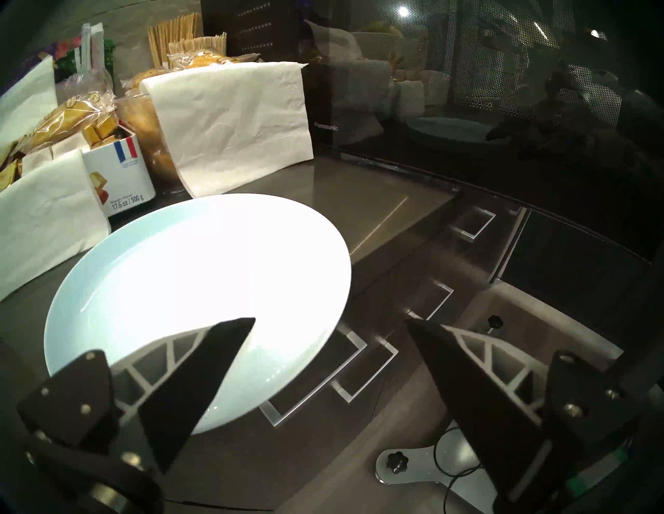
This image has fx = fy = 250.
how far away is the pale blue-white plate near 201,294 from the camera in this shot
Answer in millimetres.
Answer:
170 millimetres.
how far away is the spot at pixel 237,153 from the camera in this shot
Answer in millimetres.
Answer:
267 millimetres.
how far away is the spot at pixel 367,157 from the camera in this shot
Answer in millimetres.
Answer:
312 millimetres.
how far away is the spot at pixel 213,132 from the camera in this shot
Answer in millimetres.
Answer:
237 millimetres.
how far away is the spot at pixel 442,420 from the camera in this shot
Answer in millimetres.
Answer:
807 millimetres.
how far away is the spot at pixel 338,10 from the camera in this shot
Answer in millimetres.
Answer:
230 millimetres.
